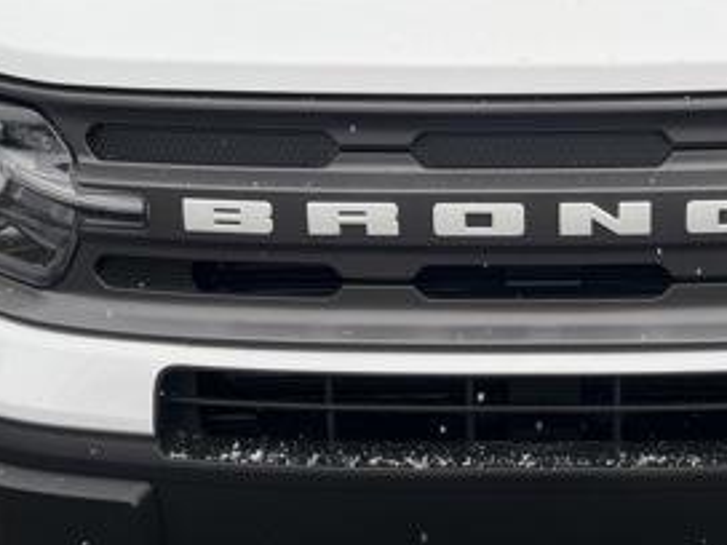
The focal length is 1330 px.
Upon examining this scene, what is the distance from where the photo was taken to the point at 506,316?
62.9 inches

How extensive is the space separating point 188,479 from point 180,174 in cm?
37

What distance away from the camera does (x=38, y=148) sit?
175 centimetres

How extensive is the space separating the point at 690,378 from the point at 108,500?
2.36 feet

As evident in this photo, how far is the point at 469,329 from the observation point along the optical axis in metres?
1.59

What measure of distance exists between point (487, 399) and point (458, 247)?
7.3 inches

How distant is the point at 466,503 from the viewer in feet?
5.31

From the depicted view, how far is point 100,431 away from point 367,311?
354mm

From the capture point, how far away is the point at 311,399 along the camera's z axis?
5.42ft

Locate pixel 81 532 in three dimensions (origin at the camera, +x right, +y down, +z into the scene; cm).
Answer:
(-34, 32, 173)

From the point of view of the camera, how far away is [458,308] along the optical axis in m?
1.61

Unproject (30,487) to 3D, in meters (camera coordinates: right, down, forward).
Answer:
(-0.40, 0.26, 1.73)

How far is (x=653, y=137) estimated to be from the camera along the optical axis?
61.0 inches

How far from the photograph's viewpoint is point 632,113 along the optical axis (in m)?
1.53

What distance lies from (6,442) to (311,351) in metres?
0.41

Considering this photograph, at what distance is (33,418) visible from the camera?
5.61ft

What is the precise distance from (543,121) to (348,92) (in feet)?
0.76

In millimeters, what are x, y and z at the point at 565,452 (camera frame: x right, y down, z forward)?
(245, 218, 1613)
